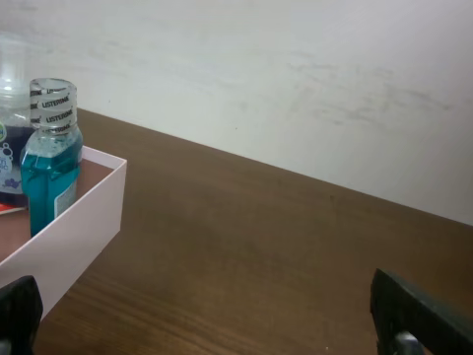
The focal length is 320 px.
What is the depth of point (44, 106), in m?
0.219
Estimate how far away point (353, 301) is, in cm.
34.7
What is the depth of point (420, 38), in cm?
47.9
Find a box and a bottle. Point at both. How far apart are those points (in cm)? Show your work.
Box: at (52, 256), depth ≈ 24.0 cm
Bottle: at (52, 152), depth ≈ 23.1 cm
Difference in the image plane ≈ 7.8 cm
Depth difference = 24.0 − 23.1 = 0.9 cm
Straight-line distance = √(difference in the image plane² + depth difference²) = √(7.8² + 0.9²) = 7.9 cm
